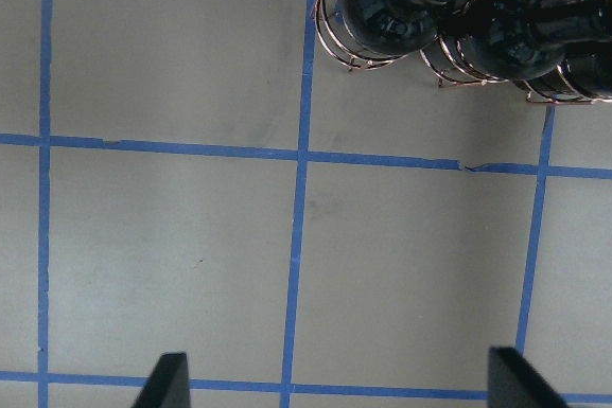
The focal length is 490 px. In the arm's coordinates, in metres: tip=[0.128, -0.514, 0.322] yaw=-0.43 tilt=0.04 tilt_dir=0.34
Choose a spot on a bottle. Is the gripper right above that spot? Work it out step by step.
Bottle: pixel (521, 19)
Spot straight below the gripper: (302, 217)
Offset right in the image ≈ 0.125 m
Offset up in the image ≈ 0.142 m
Image right, in the arm's axes = (cos(yaw), sin(yaw)) = (cos(-0.43), sin(-0.43)) = (0.909, -0.417)
Image up, in the arm's axes = (-sin(yaw), cos(yaw)) = (0.417, 0.909)
Move = offset right × image right + offset up × image up = 0.125 × (0.909, -0.417) + 0.142 × (0.417, 0.909) = (0.173, 0.077) m
Goal = tip + move = (0.128, -0.514) + (0.173, 0.077) = (0.301, -0.437) m
Distance to move = √(0.173² + 0.077²) = 0.189 m
Lined up (within 0.02 m)? 0.189 ≥ 0.02, so no
